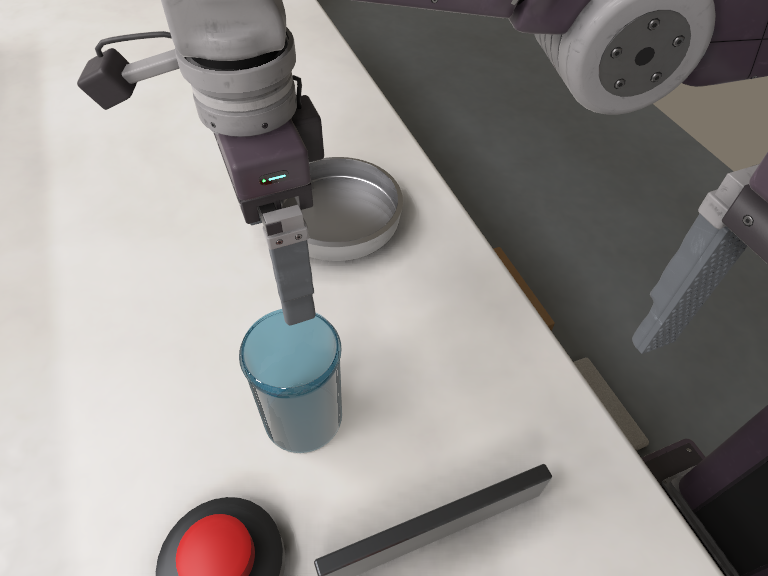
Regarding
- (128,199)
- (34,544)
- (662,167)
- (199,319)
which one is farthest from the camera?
(662,167)

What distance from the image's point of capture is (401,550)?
53.5cm

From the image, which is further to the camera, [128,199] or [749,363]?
[749,363]

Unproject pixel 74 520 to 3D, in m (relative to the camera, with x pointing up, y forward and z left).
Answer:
(-0.233, 0.569, 0.310)

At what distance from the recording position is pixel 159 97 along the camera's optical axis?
40.58 inches

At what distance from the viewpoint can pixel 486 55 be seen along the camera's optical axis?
8.775 feet

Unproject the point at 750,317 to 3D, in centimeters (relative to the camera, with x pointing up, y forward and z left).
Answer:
(-9.0, 174.2, -112.3)

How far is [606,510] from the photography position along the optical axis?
0.588 metres

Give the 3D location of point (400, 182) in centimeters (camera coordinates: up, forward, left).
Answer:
(16.7, 90.1, -2.6)

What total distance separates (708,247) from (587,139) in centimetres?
221.8

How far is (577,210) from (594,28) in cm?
179.6

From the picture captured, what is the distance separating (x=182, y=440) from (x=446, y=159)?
1.756 meters

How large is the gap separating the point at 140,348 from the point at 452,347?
38.4cm

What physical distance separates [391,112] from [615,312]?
1.076 metres

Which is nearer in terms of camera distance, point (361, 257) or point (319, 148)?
point (319, 148)

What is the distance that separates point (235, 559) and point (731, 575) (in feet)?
3.262

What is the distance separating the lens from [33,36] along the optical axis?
3.786ft

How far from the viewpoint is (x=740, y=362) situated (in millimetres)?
1639

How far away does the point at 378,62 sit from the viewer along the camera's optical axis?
2.612 meters

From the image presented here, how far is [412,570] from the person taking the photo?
548mm

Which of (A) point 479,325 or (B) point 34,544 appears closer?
(B) point 34,544

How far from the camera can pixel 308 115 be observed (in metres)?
0.382

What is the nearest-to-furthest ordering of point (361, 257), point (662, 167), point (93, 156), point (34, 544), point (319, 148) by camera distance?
point (319, 148), point (34, 544), point (361, 257), point (93, 156), point (662, 167)
